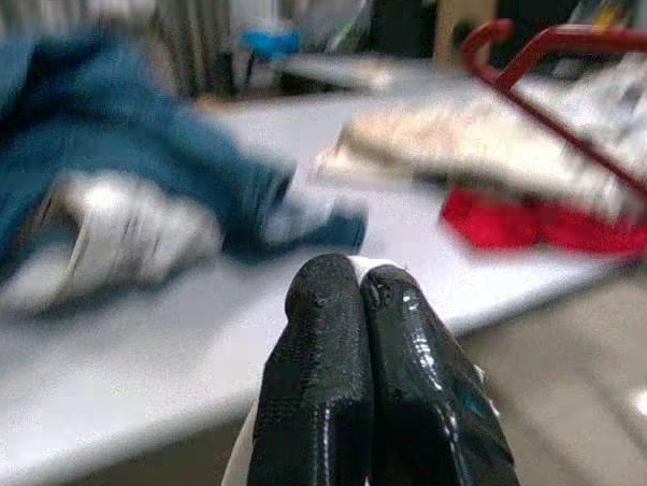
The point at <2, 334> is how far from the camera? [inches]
11.5 inches

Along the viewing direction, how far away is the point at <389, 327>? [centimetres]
6.8 centimetres

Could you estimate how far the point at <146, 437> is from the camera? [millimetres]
234 millimetres

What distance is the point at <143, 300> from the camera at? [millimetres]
324 millimetres

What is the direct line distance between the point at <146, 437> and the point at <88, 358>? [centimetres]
7.6 centimetres

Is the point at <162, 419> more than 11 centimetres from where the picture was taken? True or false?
true

